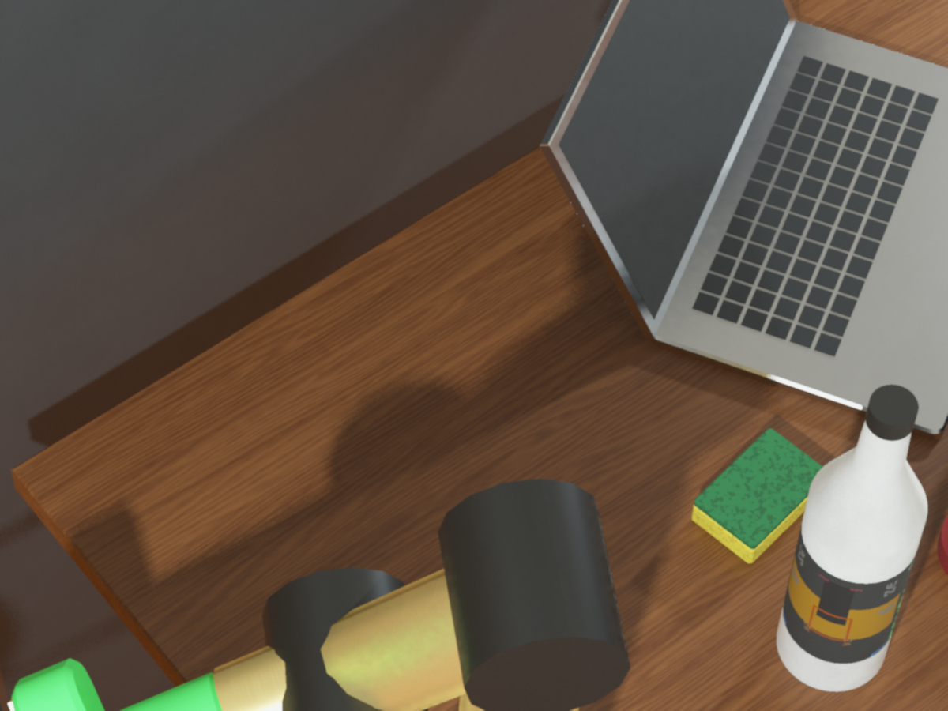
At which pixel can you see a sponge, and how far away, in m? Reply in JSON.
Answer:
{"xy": [757, 495], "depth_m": 2.009}

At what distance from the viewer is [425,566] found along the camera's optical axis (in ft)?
6.57

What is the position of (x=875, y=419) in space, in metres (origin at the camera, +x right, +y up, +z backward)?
(0.242, -0.039, -1.722)

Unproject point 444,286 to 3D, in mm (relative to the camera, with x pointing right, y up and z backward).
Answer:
(-22, 52, -2137)

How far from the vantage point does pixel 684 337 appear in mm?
2101

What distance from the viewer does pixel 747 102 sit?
86.96 inches

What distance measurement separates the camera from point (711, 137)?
2162mm

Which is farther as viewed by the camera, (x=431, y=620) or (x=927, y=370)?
(x=927, y=370)

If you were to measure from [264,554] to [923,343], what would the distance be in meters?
0.51

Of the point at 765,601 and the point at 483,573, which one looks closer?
the point at 483,573

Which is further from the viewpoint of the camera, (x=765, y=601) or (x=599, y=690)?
(x=765, y=601)

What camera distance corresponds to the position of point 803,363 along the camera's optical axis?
2.09 m

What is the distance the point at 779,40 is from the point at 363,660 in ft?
2.73

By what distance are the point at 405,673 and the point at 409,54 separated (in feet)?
2.38

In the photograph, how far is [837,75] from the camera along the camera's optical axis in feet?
7.36

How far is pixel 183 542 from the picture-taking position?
79.07 inches

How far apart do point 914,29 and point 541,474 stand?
52.0cm

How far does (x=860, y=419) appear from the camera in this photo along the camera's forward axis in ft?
6.82
